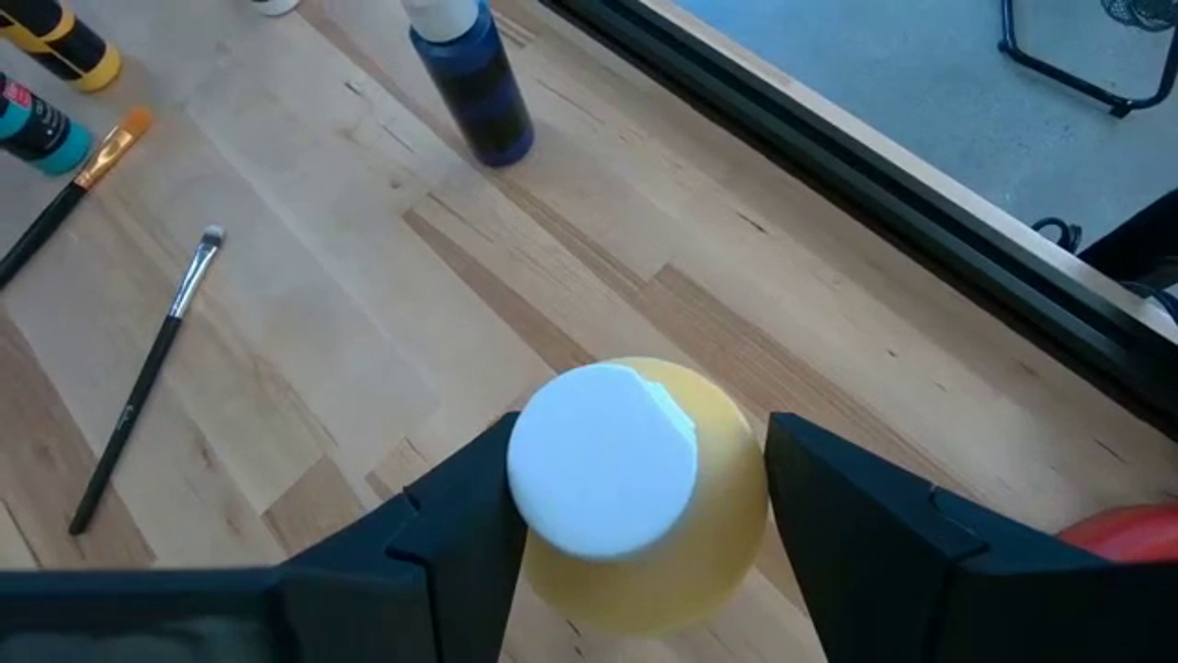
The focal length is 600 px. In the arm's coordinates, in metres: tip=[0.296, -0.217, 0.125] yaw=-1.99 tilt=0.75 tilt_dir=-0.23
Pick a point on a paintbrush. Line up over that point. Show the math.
Paintbrush: at (214, 236)
Where the gripper would land: (658, 434)
Error right in the picture ~ -0.240 m
Error up in the picture ~ 0.137 m
Picture right, in the arm's axes = (cos(yaw), sin(yaw)) = (cos(-1.99), sin(-1.99)) = (-0.407, -0.913)
Picture up, in the arm's axes = (-sin(yaw), cos(yaw)) = (0.913, -0.407)
Move = error right * picture right + error up * picture up = -0.240 * (-0.407, -0.913) + 0.137 * (0.913, -0.407) = (0.223, 0.163) m
Target = tip + move = (0.296, -0.217) + (0.223, 0.163) = (0.519, -0.054) m
Distance to move = sqrt(0.223**2 + 0.163**2) = 0.276 m
Lined up to begin with (within 0.02 m)? 0.276 >= 0.02, so no
